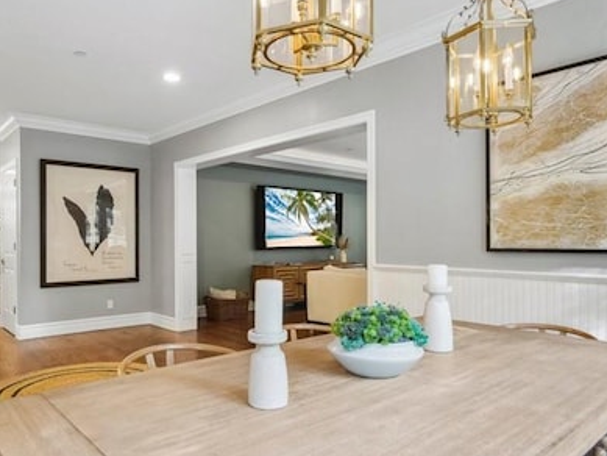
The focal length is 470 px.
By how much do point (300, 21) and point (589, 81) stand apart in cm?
208

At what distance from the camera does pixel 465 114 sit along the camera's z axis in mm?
1930

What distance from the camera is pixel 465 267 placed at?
3178 millimetres

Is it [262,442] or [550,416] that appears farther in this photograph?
[550,416]

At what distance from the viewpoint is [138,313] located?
6.25 metres

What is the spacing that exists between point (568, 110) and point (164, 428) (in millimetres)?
2727

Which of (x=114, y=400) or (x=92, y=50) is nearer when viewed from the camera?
(x=114, y=400)

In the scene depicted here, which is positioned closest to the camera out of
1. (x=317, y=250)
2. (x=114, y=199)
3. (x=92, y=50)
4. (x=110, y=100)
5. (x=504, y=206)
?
(x=504, y=206)

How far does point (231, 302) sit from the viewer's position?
690cm

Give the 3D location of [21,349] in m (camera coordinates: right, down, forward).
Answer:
(-2.99, 1.28, 4.74)

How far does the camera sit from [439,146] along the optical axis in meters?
3.31

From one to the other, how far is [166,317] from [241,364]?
4.85 m

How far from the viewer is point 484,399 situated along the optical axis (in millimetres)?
1231

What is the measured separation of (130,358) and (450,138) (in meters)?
2.49

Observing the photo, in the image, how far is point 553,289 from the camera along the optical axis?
280cm

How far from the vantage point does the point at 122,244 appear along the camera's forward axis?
6.11 metres

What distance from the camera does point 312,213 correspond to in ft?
29.6

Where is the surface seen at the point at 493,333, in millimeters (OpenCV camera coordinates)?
(820, 460, 2093)

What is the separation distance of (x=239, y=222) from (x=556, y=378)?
266 inches

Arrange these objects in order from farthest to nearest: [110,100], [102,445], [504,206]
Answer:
1. [110,100]
2. [504,206]
3. [102,445]

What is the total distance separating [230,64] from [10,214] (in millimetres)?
3658

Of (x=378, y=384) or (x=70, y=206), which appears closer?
(x=378, y=384)

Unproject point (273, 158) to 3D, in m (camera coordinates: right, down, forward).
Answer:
(-0.48, -1.07, 7.34)
